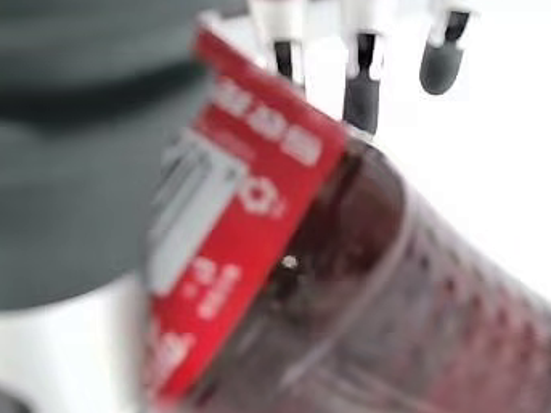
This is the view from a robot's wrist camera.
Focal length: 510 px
Q1. I need the actual distance from the spot at pixel (394, 253) to the spot at pixel (522, 363), not the on-screen one.
A1. approx 3.4 centimeters

Q2. I need the actual distance from the spot at pixel (164, 164) to the spot at pixel (280, 230), not the on-screen one.
A2. approx 2.2 centimeters

Q3. I need the actual distance from the spot at pixel (301, 237) to the spot at pixel (114, 302), not the on-screen one.
A3. approx 3.1 centimeters

Q4. Let me know the depth of the spot at pixel (163, 286).
A4. Approximately 9.3 centimeters.

